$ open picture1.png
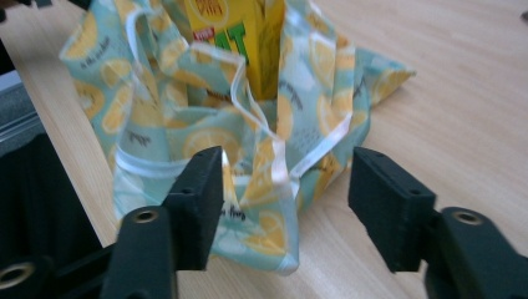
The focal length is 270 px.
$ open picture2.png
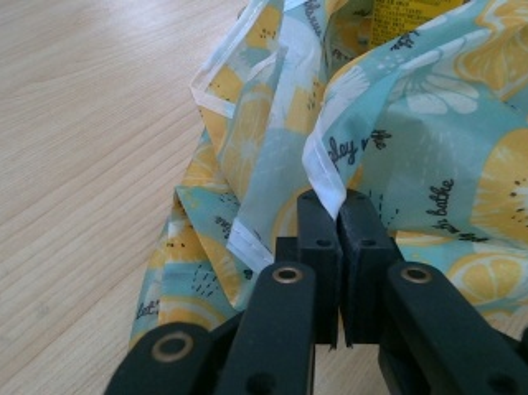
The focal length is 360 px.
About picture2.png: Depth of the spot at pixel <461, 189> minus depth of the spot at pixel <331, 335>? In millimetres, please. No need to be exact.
Approximately 26 millimetres.
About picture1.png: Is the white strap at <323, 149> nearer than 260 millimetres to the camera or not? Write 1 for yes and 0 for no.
1
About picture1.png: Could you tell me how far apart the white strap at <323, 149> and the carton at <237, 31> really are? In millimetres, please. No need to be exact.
Approximately 103 millimetres.
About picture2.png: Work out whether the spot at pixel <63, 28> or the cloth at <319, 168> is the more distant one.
The spot at pixel <63, 28>.
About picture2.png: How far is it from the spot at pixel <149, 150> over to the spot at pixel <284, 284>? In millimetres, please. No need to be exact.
Approximately 165 millimetres.
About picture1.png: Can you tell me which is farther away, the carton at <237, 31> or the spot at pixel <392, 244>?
The carton at <237, 31>.
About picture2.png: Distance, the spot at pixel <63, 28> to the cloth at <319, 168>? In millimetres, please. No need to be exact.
Approximately 306 millimetres.
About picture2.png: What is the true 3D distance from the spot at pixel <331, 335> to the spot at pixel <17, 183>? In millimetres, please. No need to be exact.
Approximately 203 millimetres.
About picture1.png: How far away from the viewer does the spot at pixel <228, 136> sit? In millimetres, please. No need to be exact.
Approximately 202 millimetres.
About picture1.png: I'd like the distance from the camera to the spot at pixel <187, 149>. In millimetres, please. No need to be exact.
Approximately 207 millimetres.
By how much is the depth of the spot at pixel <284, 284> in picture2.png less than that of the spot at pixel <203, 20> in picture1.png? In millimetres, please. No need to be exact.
132 millimetres.
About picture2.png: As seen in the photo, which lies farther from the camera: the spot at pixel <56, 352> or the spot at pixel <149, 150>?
The spot at pixel <149, 150>.
